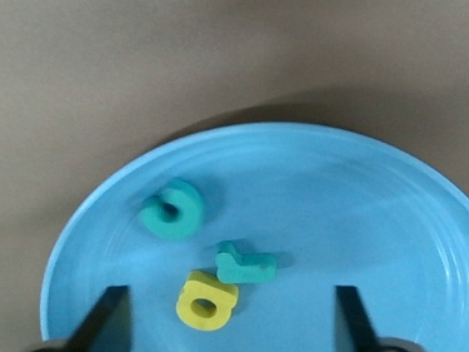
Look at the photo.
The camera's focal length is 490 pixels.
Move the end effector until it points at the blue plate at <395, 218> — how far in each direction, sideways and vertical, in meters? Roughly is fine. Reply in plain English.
In the plane perpendicular to the gripper's axis, the tool must move to align with the blue plate at <395, 218> by 0.06 m right and 0.02 m up.

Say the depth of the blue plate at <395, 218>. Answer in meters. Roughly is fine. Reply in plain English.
The range from the camera to the blue plate at <395, 218> is 0.20 m.

